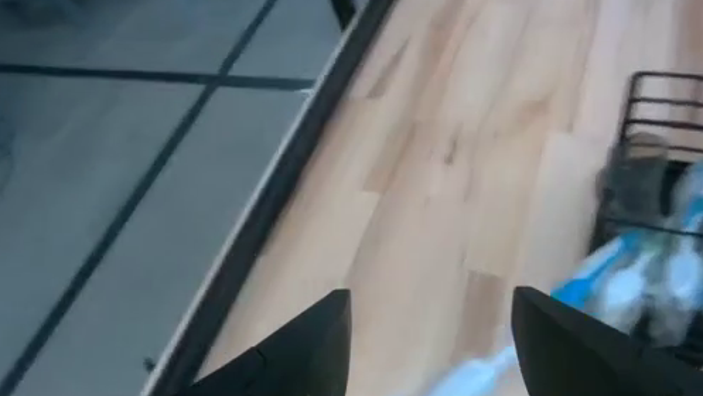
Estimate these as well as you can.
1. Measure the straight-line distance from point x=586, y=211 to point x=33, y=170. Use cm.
269.2 cm
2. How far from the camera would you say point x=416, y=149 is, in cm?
44.5 cm
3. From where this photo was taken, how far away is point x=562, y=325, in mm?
78 mm
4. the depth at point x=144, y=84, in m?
2.490 m
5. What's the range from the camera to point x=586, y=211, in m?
0.347 m
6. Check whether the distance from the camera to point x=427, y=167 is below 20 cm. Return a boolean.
false
